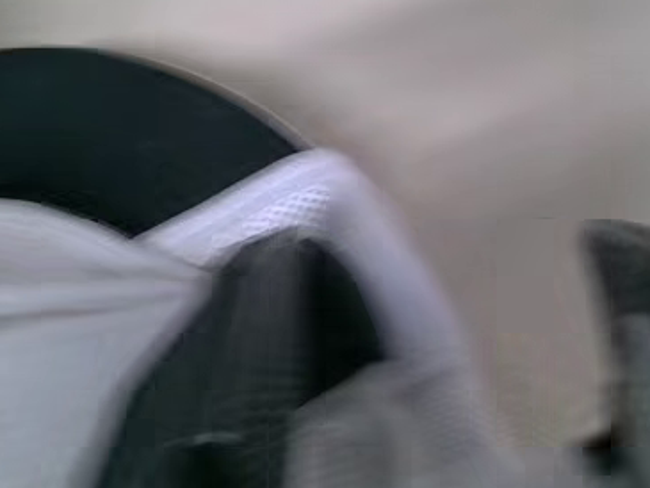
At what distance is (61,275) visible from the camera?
10.5 centimetres

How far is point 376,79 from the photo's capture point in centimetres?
13.5

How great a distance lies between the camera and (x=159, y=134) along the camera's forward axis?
0.13 meters

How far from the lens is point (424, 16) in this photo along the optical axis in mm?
138

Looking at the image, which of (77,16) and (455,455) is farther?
(77,16)

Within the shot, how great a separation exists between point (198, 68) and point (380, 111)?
37 mm

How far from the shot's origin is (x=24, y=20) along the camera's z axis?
0.474ft

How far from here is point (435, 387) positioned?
0.10 m

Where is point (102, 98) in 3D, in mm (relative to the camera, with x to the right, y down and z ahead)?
(-41, -27, 130)

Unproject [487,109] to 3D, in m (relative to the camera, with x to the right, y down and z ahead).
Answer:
(0.031, -0.026, 0.132)

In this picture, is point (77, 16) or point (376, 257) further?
point (77, 16)

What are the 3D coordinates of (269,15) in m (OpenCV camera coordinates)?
(-0.011, -0.046, 0.140)

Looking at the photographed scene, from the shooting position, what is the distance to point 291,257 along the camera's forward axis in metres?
0.09

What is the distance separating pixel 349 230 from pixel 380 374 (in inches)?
0.92

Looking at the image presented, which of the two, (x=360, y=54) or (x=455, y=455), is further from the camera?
(x=360, y=54)

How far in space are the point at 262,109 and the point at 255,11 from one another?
0.080 ft

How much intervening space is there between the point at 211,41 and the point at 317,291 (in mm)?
61

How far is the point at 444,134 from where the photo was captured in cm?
13.1

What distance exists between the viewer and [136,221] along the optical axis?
0.12 m

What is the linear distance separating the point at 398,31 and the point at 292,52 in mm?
22

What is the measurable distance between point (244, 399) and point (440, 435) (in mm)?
40
